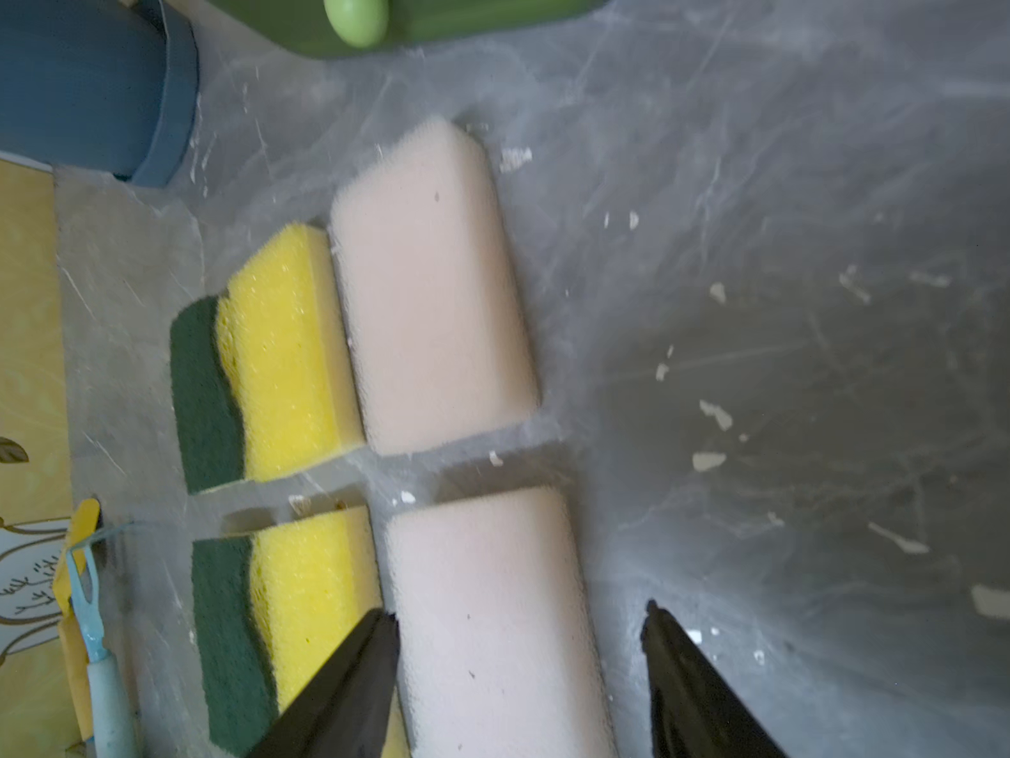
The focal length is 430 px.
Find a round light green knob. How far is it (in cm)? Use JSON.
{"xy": [357, 33], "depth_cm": 17.9}
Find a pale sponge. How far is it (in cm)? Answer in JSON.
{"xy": [425, 270], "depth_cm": 16.5}
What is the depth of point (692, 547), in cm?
13.6
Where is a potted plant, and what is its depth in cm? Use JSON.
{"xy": [54, 81], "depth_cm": 27.4}
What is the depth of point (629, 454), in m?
0.147
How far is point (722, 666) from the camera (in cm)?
13.1
